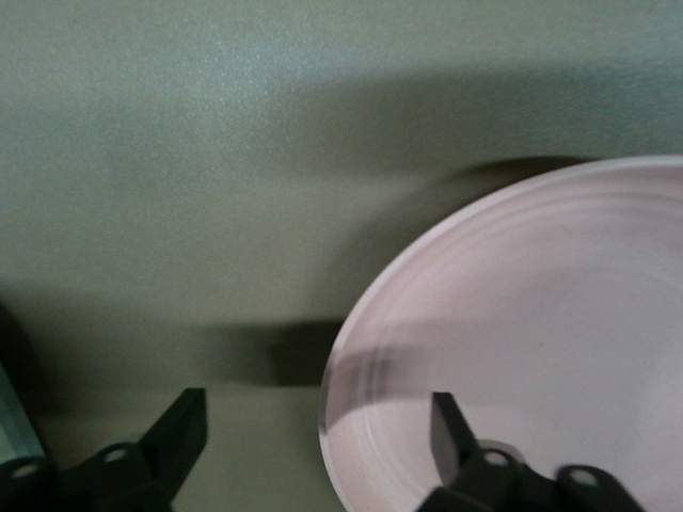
Prompt: What's the left/right, up/down, in/out move that gets the jaws onto the pink plate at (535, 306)?
[A] left: 8.3 centimeters / up: 4.5 centimeters / back: 0.3 centimeters
[B] right: 8.3 centimeters / down: 4.5 centimeters / back: 0.3 centimeters
[C] right: 8.3 centimeters / up: 4.5 centimeters / back: 0.3 centimeters
[D] left: 8.3 centimeters / down: 4.5 centimeters / back: 0.3 centimeters
Response: C

